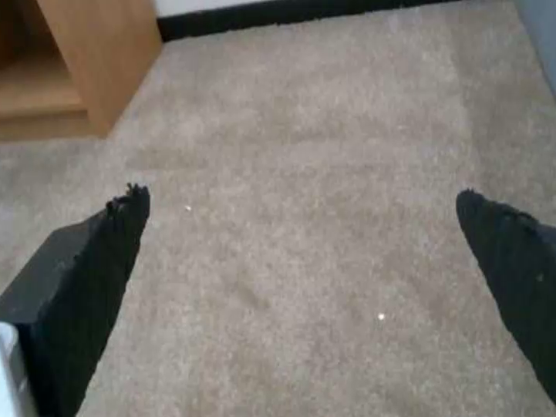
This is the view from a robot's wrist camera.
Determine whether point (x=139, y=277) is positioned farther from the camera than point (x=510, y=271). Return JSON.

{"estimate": true}

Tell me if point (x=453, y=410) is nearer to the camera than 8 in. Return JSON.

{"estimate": false}

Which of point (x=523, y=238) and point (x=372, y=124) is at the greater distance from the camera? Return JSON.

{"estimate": "point (x=372, y=124)"}

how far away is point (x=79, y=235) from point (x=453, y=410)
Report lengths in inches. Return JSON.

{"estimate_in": 14.6}

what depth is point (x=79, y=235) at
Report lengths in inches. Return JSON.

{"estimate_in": 3.5}

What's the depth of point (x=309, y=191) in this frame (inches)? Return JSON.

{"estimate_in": 22.1}

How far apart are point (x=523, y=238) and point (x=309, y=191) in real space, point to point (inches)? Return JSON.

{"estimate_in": 18.4}

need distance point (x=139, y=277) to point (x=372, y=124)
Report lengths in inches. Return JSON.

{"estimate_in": 15.9}

